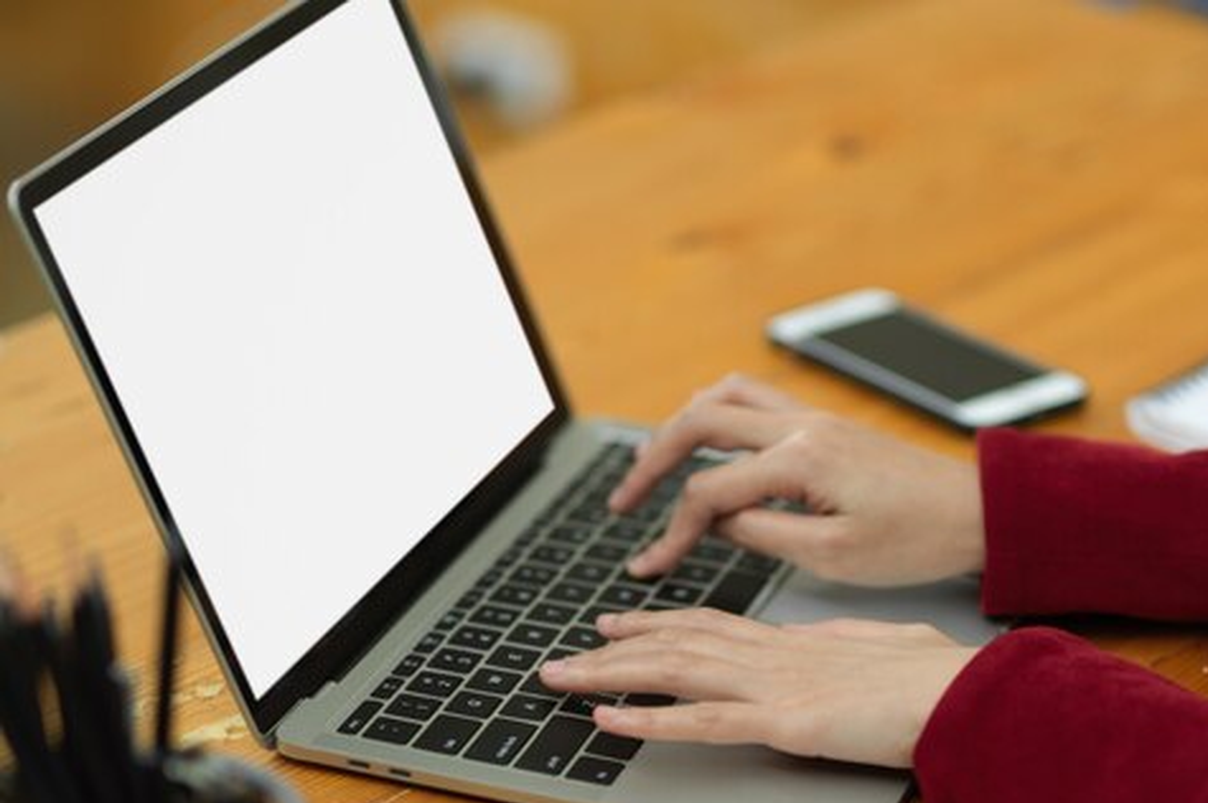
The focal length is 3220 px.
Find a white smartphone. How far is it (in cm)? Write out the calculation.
Position in the image: (924, 362)
Endpoints: (776, 316), (1079, 402)
Size in pixels = sqrt((1079 - 776)^2 + (402 - 316)^2) = 315 px
Actual size ≈ 13.8 cm
Depth = focal length * actual size / size in pixels = 3220 * 13.8 / 315 = 141.1 cm
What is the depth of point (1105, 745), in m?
1.064
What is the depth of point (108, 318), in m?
1.074
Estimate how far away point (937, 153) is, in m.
1.628
